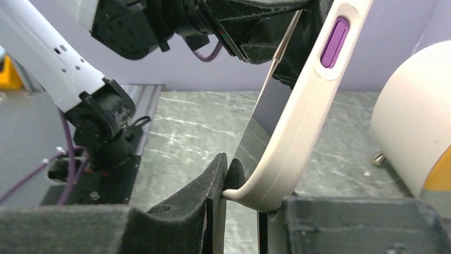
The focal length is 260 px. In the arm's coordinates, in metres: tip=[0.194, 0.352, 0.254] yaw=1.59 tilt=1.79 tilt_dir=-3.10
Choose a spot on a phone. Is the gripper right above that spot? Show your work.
Phone: pixel (273, 176)
Where the gripper would land: below the image
Gap right in the image ≈ 0.006 m
Gap up in the image ≈ -0.060 m (measured in the arm's xy plane; from this camera angle, the point appears above the landing spot)
Image right, in the arm's axes = (cos(yaw), sin(yaw)) = (cos(1.59), sin(1.59)) = (-0.019, 1.000)
Image up, in the arm's axes = (-sin(yaw), cos(yaw)) = (-1.000, -0.019)
Move = gap right * image right + gap up * image up = 0.006 * (-0.019, 1.000) + (-0.060) * (-1.000, -0.019) = (0.060, 0.007) m
Goal = tip + move = (0.194, 0.352) + (0.060, 0.007) = (0.254, 0.359) m
Length of the move = sqrt(0.060^2 + 0.007^2) = 0.060 m
Lined up (within 0.02 m)? 0.060 >= 0.02, so no
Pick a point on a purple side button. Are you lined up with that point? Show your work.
Purple side button: pixel (341, 25)
Where the gripper would land: below the image
Gap right in the image ≈ 0.024 m
Gap up in the image ≈ -0.026 m (measured in the arm's xy plane; from this camera angle, the point appears above the landing spot)
Image right, in the arm's axes = (cos(yaw), sin(yaw)) = (cos(1.59), sin(1.59)) = (-0.019, 1.000)
Image up, in the arm's axes = (-sin(yaw), cos(yaw)) = (-1.000, -0.019)
Move = gap right * image right + gap up * image up = 0.024 * (-0.019, 1.000) + (-0.026) * (-1.000, -0.019) = (0.026, 0.024) m
Goal = tip + move = (0.194, 0.352) + (0.026, 0.024) = (0.220, 0.376) m
Length of the move = sqrt(0.026^2 + 0.024^2) = 0.035 m
Lined up (within 0.02 m)? 0.035 >= 0.02, so no
